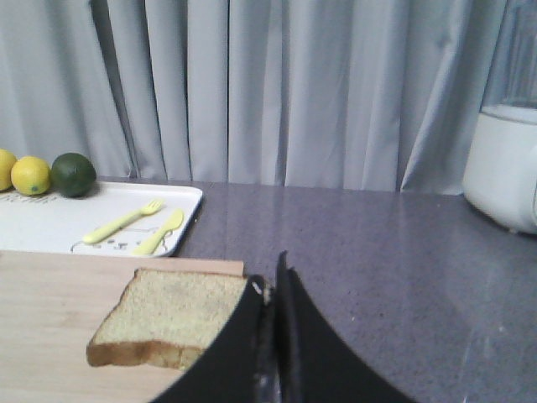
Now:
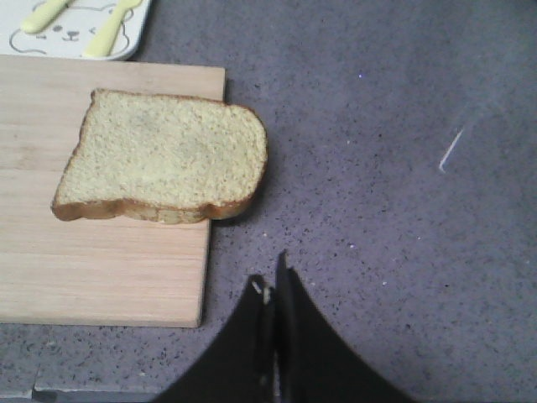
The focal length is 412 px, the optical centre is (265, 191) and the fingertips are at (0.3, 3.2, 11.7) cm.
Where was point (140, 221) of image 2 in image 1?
[162, 368]
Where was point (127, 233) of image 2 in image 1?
[148, 378]
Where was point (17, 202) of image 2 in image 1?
[54, 351]
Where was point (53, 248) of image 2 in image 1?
[78, 387]
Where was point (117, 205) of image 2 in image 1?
[144, 348]
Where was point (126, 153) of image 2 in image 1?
[158, 309]
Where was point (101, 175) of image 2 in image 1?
[135, 323]
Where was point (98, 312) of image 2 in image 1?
out of view
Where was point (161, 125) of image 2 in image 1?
[190, 291]
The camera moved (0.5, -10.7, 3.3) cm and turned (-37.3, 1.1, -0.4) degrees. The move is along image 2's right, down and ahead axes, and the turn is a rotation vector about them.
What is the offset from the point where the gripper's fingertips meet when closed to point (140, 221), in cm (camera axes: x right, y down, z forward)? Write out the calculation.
Same point in image 1: (162, 368)
Lens distortion: small
Without the rotation = (162, 368) rotated by (37.3, -1.1, 0.4) degrees = (159, 87)
Shift in y = 87 − 221 = -134 px
Pixels from centre = 87 − 191 = -104 px
Depth = (focal length × move down − pixels from centre × move ahead) / shift = (412 × (-10.7) − (-104) × 3.3) / (-134) = (-4408.4 − (-343.2)) / (-134) = -4065.2 / (-134) = 30.3 cm
Right of the camera = (x − centre x) × depth / focal length = (140 − 265) × 30.3 / 412 = -9.2 cm
Down from the camera = (y − centre y) × depth / focal length = (221 − 191) × 30.3 / 412 = 2.2 cm
From the fingertips = (right, down, depth) − fingertips = (-9.2, 2.2, 30.3) − (0.3, 3.2, 11.7) = (-9.5, -1.0, 18.6) cm
Would closing now pinch that exact spot? no
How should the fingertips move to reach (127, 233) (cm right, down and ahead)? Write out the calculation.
Same point in image 1: (148, 378)
Lens distortion: small
Without the rotation = (148, 378) rotated by (37.3, -1.1, 0.4) degrees = (147, 96)
Shift in y = 96 − 233 = -137 px
Pixels from centre = 96 − 191 = -95 px
Depth = (focal length × move down − pixels from centre × move ahead) / shift = (412 × (-10.7) − (-95) × 3.3) / (-137) = (-4408.4 − (-313.5)) / (-137) = -4094.9 / (-137) = 29.9 cm
Right of the camera = (x − centre x) × depth / focal length = (127 − 265) × 29.9 / 412 = -10.0 cm
Down from the camera = (y − centre y) × depth / focal length = (233 − 191) × 29.9 / 412 = 3.0 cm
From the fingertips = (right, down, depth) − fingertips = (-10.0, 3.0, 29.9) − (0.3, 3.2, 11.7) = (-10.3, -0.2, 18.2) cm
Would closing now pinch that exact spot? no
